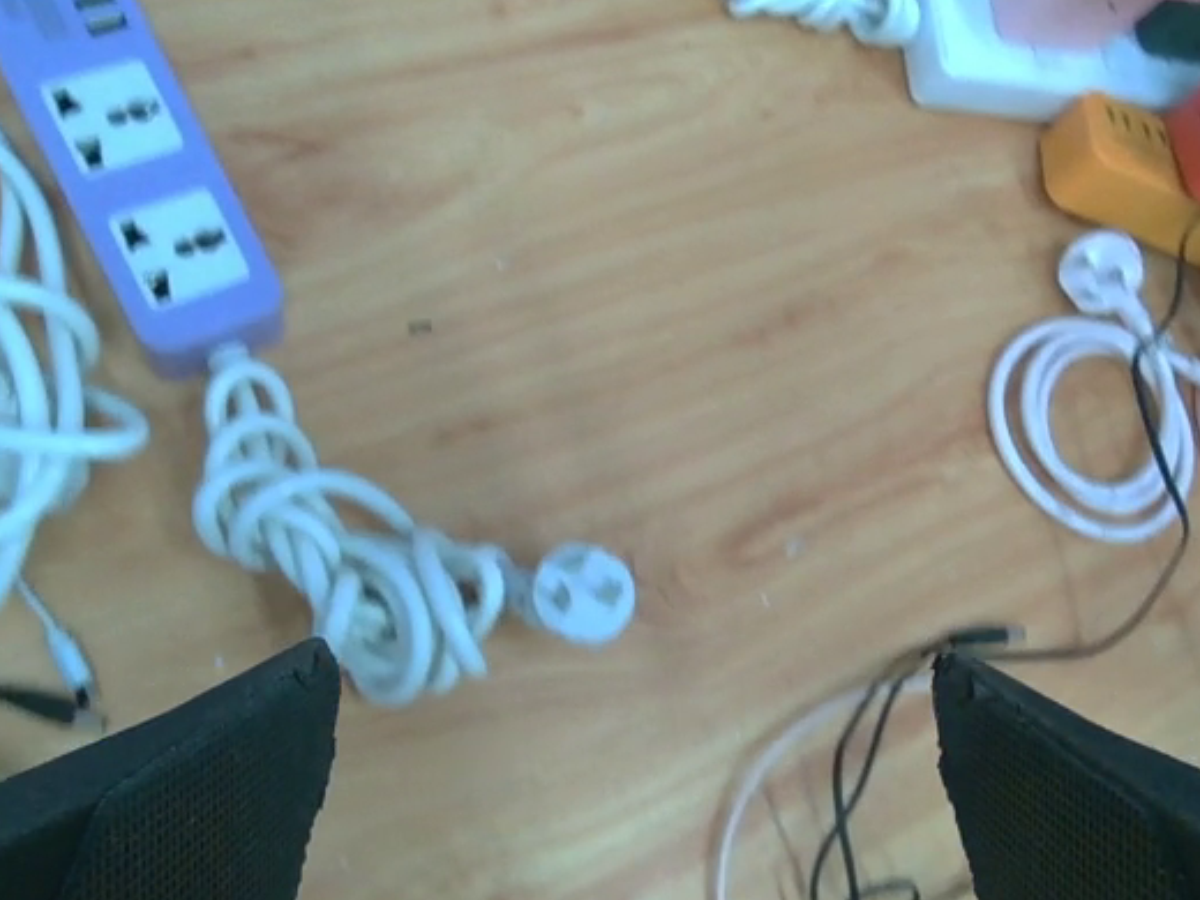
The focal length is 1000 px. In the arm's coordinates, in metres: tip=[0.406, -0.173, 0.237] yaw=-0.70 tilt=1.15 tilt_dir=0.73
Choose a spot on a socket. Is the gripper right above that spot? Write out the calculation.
Socket: pixel (63, 17)
Going straight down, the gripper lands at: (451, 729)
Gap right in the picture ≈ -0.149 m
Gap up in the picture ≈ 0.224 m
Picture right, in the arm's axes = (cos(yaw), sin(yaw)) = (cos(-0.70), sin(-0.70)) = (0.765, -0.644)
Picture up, in the arm's axes = (-sin(yaw), cos(yaw)) = (0.644, 0.765)
Move = gap right × picture right + gap up × picture up = -0.149 × (0.765, -0.644) + 0.224 × (0.644, 0.765) = (0.030, 0.267) m
New position = tip + move = (0.406, -0.173) + (0.030, 0.267) = (0.436, 0.094) m
Length of the move = √(0.030² + 0.267²) = 0.269 m
Lined up (within 0.02 m)? 0.269 ≥ 0.02, so no
